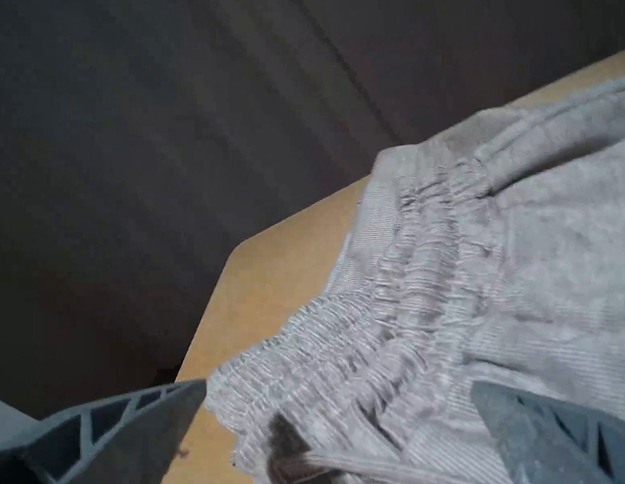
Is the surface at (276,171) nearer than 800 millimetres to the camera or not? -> nope
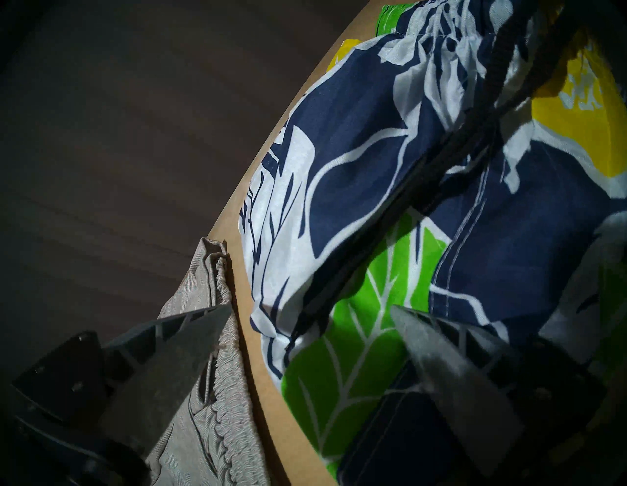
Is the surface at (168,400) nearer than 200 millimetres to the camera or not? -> yep
